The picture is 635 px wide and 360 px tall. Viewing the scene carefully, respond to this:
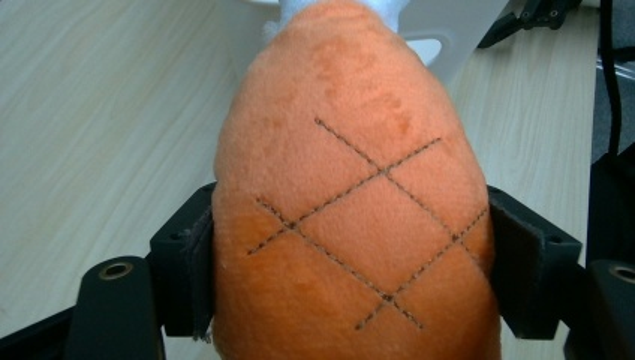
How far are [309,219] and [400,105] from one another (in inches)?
1.23

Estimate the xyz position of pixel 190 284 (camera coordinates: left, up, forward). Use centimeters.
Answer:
(2.6, -2.2, 6.7)

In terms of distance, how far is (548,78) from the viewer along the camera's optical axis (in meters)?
0.330

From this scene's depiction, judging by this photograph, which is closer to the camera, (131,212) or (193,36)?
(131,212)

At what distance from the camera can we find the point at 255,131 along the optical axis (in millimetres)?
73

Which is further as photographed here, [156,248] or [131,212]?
[131,212]

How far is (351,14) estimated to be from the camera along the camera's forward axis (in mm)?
78

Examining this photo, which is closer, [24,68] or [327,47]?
[327,47]

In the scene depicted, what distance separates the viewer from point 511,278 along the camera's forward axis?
0.074 metres

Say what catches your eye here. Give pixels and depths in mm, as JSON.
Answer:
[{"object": "drumstick", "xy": [352, 218], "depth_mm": 65}]

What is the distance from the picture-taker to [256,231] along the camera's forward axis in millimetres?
68

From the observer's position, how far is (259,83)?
0.078 meters

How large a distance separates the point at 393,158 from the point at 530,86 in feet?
1.115

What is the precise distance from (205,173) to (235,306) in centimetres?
21.9

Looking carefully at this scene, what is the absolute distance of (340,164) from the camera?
6.7 centimetres

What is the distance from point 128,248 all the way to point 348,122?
0.242 metres

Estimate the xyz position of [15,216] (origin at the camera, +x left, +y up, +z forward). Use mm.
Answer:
(233, -29, 250)

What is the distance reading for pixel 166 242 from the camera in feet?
0.214
